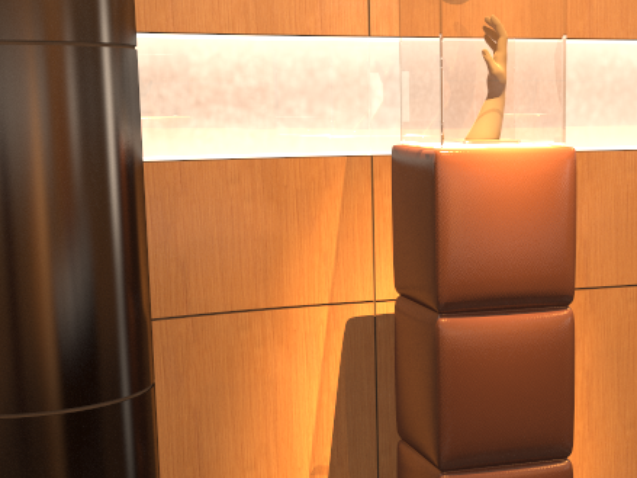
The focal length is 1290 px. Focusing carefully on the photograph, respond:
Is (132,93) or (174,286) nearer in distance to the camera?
(132,93)

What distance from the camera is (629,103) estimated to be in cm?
476

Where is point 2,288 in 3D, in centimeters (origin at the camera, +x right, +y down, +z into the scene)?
(-71, 12, 302)

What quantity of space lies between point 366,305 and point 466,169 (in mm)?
969

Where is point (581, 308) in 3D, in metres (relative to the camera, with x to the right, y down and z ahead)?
(0.99, 0.26, 4.79)

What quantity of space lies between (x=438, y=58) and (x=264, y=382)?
1369 mm

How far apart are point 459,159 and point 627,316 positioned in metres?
1.42

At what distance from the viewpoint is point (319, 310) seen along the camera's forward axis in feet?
14.9

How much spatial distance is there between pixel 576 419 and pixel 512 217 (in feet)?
4.38

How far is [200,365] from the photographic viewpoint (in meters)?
4.41

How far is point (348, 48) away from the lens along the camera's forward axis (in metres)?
4.49

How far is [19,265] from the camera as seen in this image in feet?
9.90

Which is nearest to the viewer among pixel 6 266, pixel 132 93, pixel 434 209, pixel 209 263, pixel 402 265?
pixel 6 266

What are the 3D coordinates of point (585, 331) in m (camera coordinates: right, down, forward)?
(1.01, 0.35, 4.80)

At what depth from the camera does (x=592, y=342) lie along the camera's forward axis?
482 cm

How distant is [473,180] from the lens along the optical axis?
378 cm

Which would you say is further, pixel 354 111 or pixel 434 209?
pixel 354 111

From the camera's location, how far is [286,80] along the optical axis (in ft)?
14.6

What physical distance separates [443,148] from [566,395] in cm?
86

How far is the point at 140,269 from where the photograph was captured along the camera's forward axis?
325cm

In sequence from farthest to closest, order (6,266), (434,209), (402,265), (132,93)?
(402,265) → (434,209) → (132,93) → (6,266)

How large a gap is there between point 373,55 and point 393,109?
0.20 metres
